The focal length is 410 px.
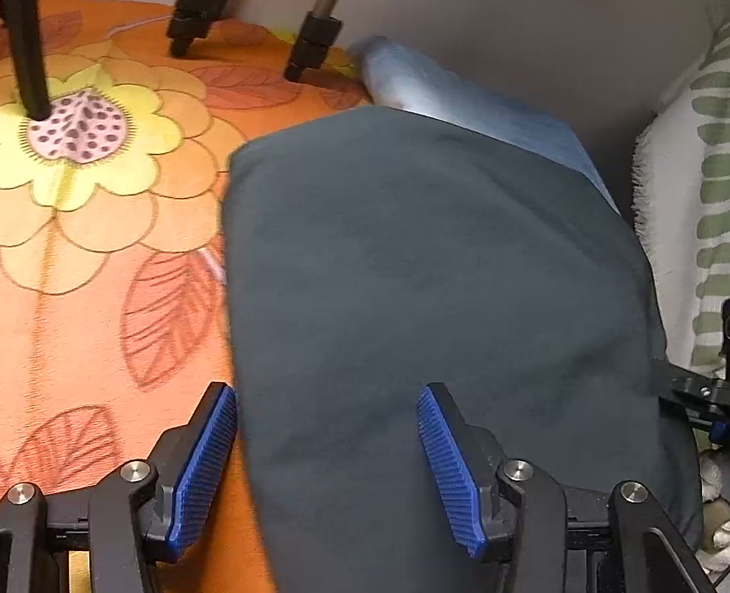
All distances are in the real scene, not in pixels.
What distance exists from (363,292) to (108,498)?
0.319 feet

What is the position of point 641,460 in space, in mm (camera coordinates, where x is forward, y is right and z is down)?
(140, 124, 73)

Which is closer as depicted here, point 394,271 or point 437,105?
point 394,271

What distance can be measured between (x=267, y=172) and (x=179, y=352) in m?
0.078

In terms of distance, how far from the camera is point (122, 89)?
6.09 inches

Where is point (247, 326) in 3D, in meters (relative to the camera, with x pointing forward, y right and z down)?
(0.124, -0.037, 0.009)

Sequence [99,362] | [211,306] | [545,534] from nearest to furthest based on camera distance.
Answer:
1. [545,534]
2. [99,362]
3. [211,306]

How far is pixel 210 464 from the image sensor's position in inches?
3.42

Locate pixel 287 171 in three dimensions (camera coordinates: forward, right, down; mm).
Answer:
(152, -30, -49)

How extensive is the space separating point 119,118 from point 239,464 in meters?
0.153

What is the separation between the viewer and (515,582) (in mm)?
50

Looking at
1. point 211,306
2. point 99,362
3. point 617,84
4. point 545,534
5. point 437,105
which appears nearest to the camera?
point 545,534

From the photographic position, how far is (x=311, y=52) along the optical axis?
220 mm

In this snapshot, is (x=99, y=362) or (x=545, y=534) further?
(x=99, y=362)

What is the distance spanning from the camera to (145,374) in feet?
0.342

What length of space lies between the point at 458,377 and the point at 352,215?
6.8 cm

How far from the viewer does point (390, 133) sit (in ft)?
0.552

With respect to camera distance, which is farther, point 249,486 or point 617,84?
point 617,84

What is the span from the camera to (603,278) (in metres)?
0.171

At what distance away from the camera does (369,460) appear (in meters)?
0.111

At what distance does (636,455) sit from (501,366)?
0.085 m

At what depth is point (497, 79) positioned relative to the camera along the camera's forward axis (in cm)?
34.6

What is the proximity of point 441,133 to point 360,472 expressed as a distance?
5.71 inches
